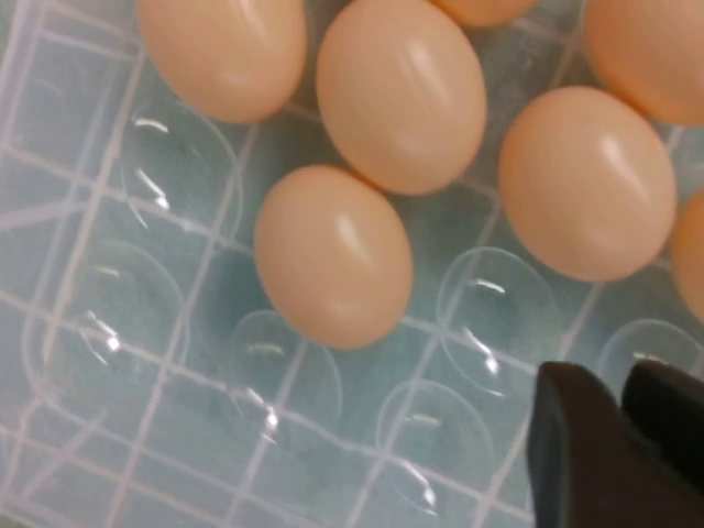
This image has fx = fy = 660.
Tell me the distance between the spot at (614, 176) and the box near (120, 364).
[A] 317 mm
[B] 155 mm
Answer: [B] 155 mm
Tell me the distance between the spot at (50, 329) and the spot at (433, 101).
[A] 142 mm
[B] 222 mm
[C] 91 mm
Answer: [A] 142 mm
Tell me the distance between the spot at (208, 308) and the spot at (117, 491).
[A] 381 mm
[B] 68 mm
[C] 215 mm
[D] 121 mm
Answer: [B] 68 mm
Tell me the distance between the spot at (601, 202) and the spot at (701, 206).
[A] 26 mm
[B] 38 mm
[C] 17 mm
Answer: [B] 38 mm
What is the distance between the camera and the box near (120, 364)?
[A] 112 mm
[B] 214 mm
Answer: [B] 214 mm
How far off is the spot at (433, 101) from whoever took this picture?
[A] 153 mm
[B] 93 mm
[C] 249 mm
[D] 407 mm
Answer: [A] 153 mm
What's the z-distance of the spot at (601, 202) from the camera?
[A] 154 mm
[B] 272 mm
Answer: [A] 154 mm
